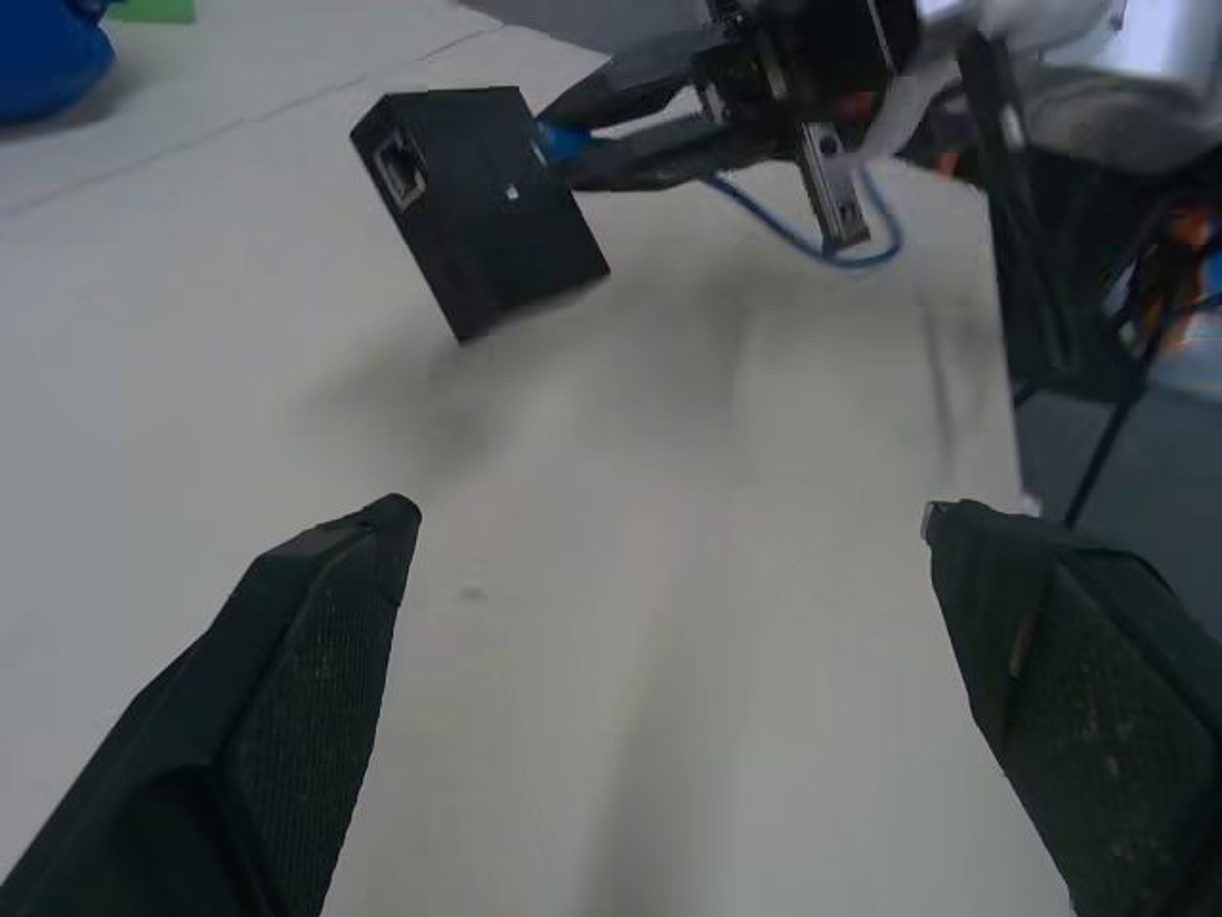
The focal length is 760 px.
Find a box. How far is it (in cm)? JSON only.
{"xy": [480, 213], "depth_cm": 19.0}
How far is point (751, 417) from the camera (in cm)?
28.5
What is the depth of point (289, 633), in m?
0.07
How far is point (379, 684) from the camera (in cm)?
8.8
